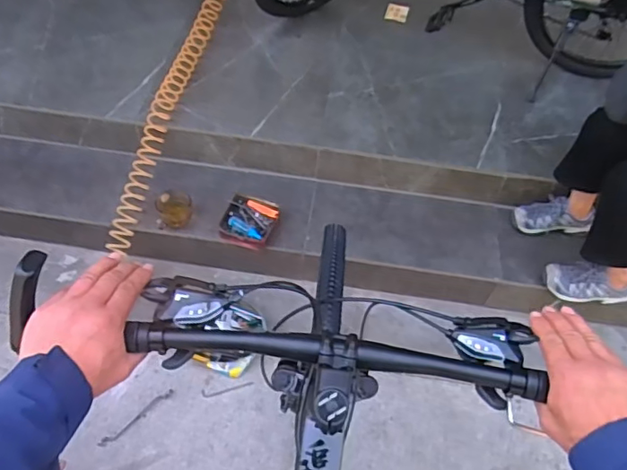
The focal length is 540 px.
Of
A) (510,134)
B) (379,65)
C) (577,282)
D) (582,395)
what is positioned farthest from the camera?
(379,65)

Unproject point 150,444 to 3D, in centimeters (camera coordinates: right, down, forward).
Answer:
(-42.6, 54.6, 139.5)

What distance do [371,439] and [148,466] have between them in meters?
0.59

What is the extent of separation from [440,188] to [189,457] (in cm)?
106.1

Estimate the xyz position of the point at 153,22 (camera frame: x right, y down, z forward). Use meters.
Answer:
(-0.572, -0.760, 1.918)

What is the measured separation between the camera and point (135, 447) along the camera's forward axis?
138.7 centimetres

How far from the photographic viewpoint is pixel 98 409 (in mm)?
1437

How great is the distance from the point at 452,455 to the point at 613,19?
4.745 feet

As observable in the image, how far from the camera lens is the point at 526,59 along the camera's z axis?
1.81m

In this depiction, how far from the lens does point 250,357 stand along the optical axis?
4.848ft

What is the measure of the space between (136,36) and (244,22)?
38.5 cm

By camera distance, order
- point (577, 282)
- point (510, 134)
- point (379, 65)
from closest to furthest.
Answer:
1. point (577, 282)
2. point (510, 134)
3. point (379, 65)

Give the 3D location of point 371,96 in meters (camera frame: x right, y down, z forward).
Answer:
(0.194, -0.462, 1.786)

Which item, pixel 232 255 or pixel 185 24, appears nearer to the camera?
pixel 232 255

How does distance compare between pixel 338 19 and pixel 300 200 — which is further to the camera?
pixel 338 19

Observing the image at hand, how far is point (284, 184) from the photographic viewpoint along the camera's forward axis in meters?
1.75

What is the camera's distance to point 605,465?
0.48 meters

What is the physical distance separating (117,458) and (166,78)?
111.7 centimetres

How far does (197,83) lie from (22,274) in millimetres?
1316

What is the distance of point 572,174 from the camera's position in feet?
4.90

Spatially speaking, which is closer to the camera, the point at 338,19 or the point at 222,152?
the point at 222,152

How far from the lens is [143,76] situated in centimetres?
174.6

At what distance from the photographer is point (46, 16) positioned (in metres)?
1.89
